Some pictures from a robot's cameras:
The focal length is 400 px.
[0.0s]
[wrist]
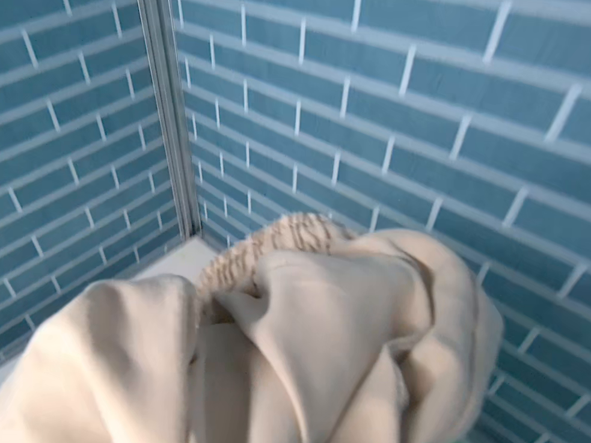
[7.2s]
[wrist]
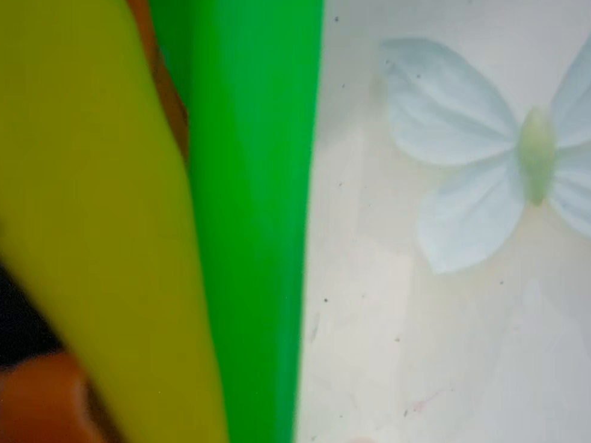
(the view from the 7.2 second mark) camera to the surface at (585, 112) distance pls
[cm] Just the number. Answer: 17.2
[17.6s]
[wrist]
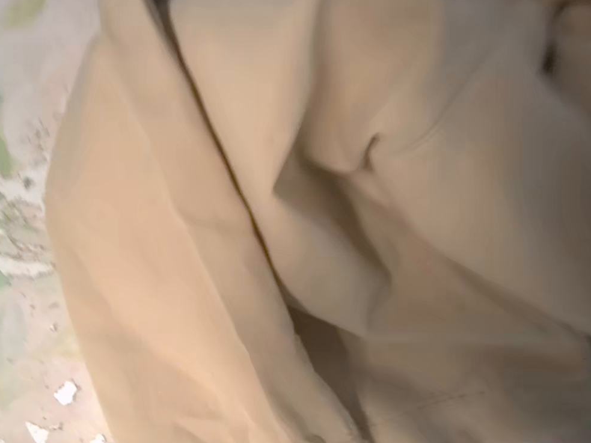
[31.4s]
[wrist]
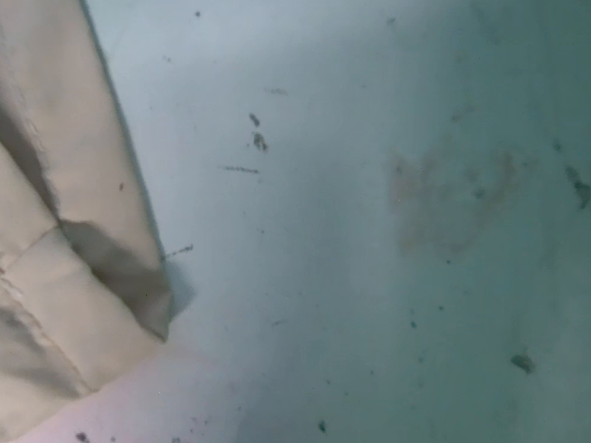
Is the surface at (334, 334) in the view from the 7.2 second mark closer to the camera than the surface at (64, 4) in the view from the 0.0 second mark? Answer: Yes.
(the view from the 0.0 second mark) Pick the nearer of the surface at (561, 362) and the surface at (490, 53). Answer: surface at (490, 53)
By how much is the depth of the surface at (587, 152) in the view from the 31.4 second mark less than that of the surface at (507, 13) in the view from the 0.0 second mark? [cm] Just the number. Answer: 24.7
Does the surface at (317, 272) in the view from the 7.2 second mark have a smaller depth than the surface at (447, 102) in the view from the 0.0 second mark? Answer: Yes.
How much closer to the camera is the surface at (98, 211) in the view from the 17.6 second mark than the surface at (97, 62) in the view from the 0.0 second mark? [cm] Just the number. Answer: 37.3
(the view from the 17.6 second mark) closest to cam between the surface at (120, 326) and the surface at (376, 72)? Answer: surface at (376, 72)
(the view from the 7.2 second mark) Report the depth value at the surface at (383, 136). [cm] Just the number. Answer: 16.4
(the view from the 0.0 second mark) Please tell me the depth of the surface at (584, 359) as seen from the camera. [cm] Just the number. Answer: 43.4
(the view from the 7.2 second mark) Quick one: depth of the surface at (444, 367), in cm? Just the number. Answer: 17.3
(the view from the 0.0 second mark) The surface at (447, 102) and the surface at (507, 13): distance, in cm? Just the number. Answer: 7.4
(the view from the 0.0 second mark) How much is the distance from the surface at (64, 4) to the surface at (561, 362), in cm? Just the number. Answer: 67.1
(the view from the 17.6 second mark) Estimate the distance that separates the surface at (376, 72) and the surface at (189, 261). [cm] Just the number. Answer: 8.8
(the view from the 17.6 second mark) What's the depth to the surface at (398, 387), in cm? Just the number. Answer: 19.3
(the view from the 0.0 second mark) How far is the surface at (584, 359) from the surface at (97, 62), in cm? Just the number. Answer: 64.7
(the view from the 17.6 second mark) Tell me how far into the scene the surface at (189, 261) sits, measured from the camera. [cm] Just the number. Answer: 15.4
